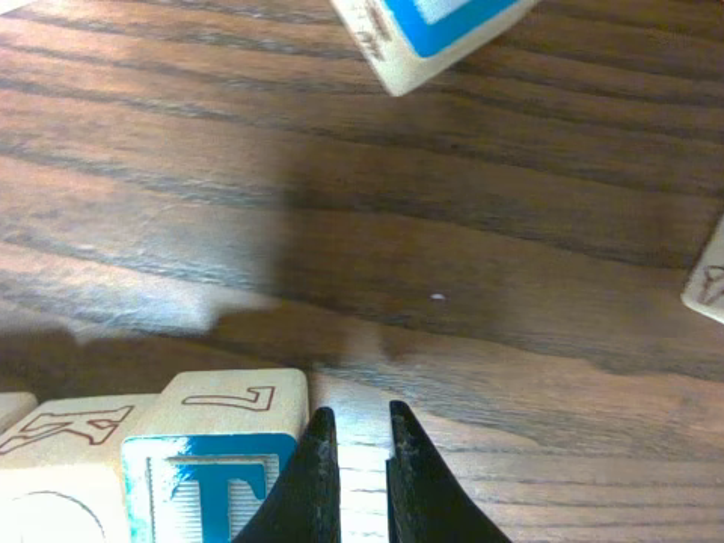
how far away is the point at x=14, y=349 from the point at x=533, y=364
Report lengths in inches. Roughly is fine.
5 in
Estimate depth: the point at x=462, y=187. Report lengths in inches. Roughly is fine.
4 in
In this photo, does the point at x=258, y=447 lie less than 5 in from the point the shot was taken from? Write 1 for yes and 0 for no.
1
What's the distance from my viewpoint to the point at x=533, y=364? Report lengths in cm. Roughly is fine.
12 cm
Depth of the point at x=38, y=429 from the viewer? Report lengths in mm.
94 mm
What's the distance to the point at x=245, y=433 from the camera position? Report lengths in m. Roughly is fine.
0.08 m
